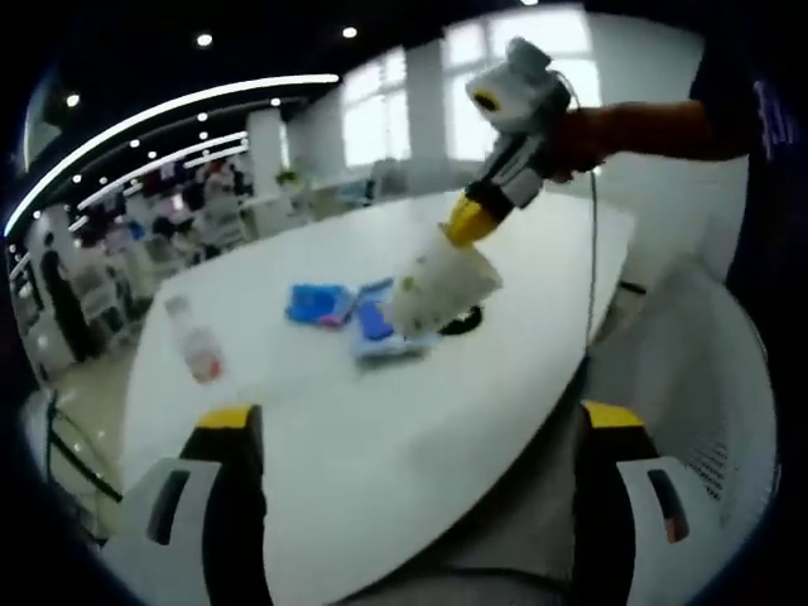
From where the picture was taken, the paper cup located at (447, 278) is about 180 millimeters away.
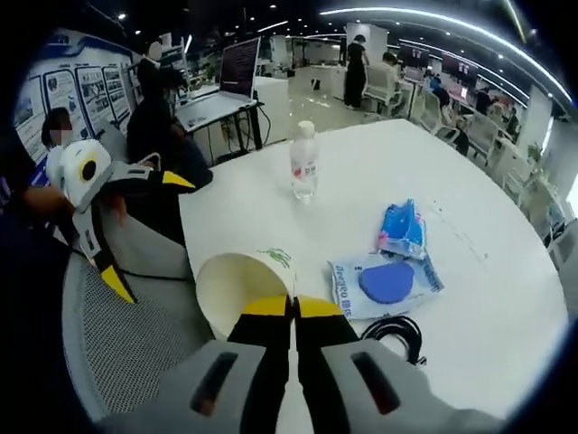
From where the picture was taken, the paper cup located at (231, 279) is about 120 millimeters away.
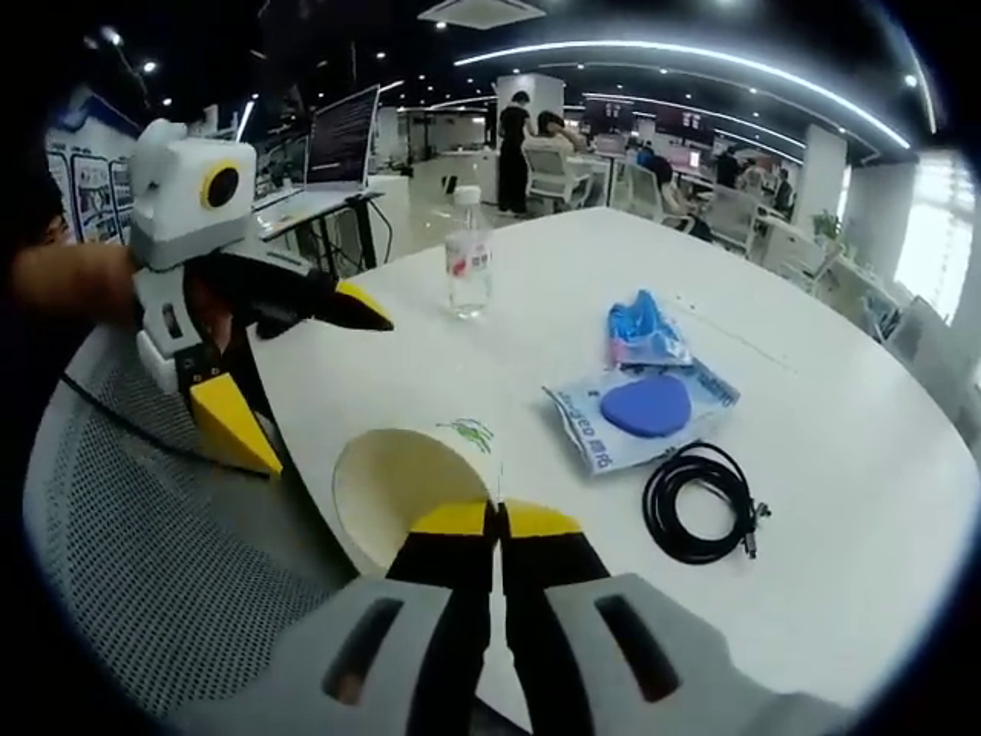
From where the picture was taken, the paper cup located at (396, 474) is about 121 millimeters away.
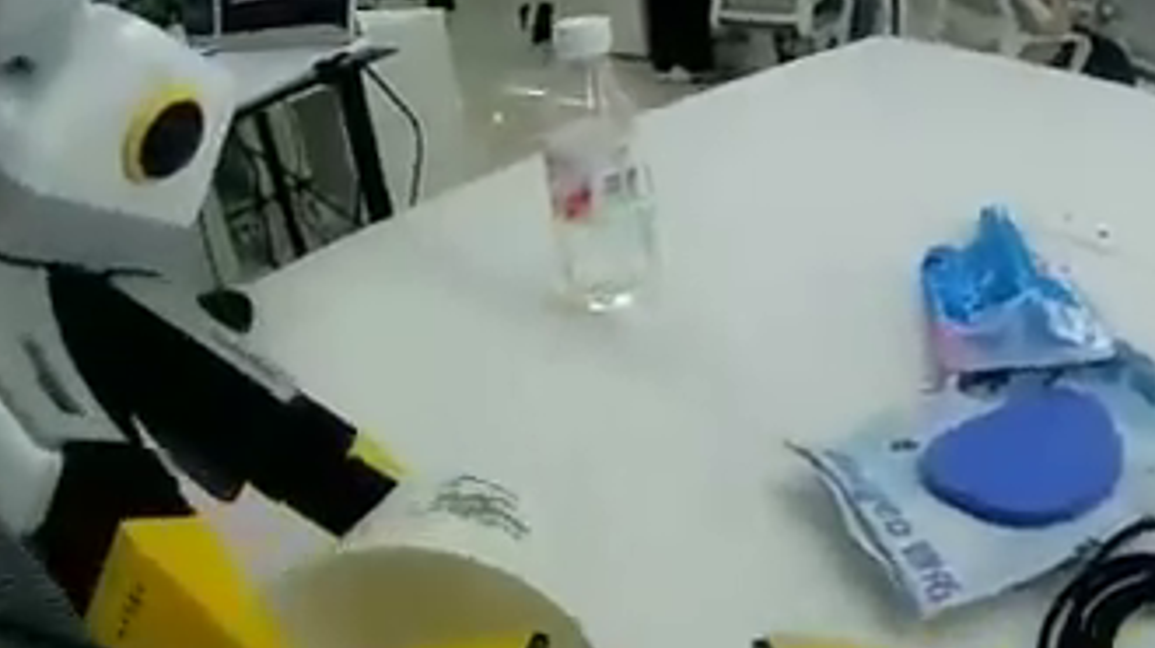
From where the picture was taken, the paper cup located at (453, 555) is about 112 millimeters away.
